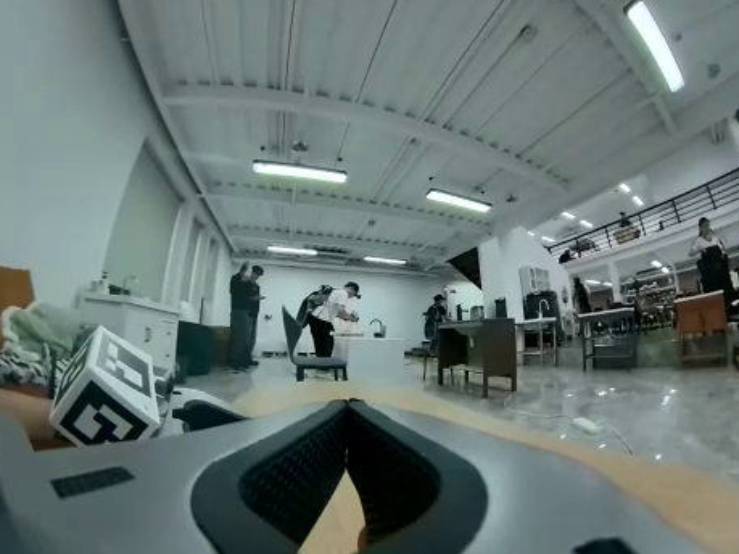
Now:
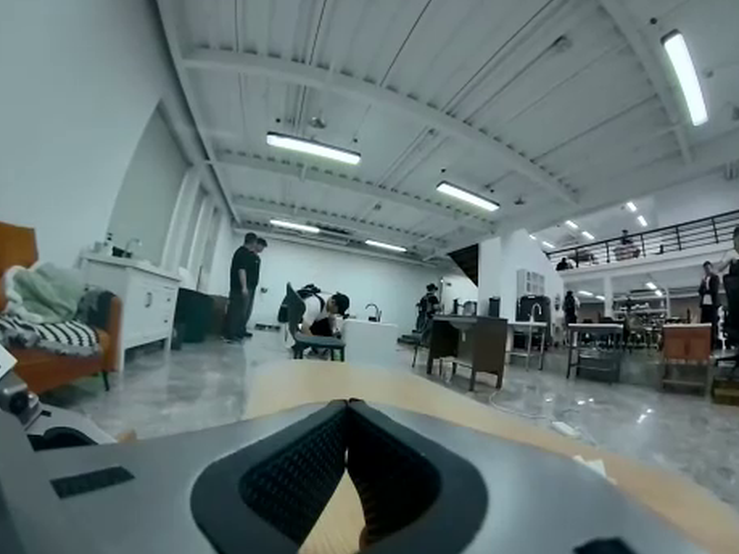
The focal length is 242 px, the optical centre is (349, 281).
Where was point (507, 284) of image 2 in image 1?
[512, 283]
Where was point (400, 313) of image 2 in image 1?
[406, 326]
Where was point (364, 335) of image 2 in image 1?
[369, 352]
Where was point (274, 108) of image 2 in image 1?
[257, 137]
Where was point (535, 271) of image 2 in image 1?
[538, 267]
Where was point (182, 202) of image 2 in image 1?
[178, 236]
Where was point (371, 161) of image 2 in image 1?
[358, 178]
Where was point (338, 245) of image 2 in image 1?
[338, 265]
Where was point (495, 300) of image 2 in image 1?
[500, 301]
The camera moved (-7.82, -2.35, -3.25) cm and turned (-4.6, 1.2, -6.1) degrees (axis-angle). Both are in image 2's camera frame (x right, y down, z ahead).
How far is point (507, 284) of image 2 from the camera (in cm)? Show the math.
In image 1: (512, 283)
Lens distortion: too large to triangulate
Depth ~ 412.2 cm
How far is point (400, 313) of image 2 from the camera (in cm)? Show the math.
In image 1: (406, 326)
Lens distortion: small
Without the rotation = (406, 326) rotated by (4.6, -1.2, 6.1) degrees = (396, 311)
Disparity in x = 396 - 400 = -4 px, too small to triangulate
Depth ~ 528.4 cm
